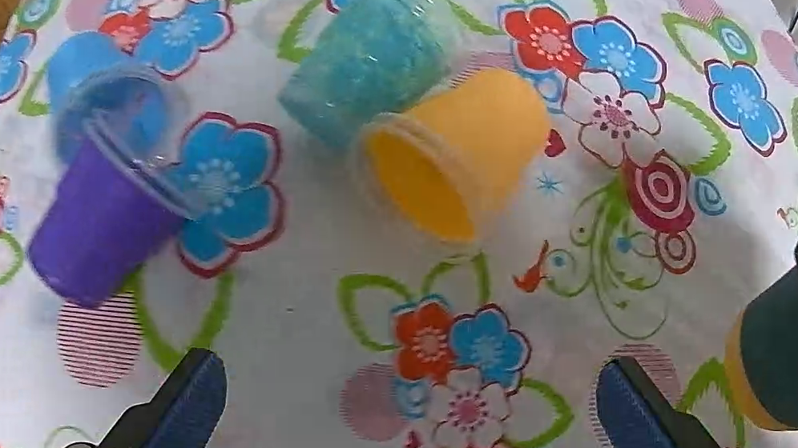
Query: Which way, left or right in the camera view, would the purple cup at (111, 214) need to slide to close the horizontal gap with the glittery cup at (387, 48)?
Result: Right.
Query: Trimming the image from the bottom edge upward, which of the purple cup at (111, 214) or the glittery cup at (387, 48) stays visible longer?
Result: The glittery cup.
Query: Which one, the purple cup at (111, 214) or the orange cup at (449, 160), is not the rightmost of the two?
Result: The purple cup.
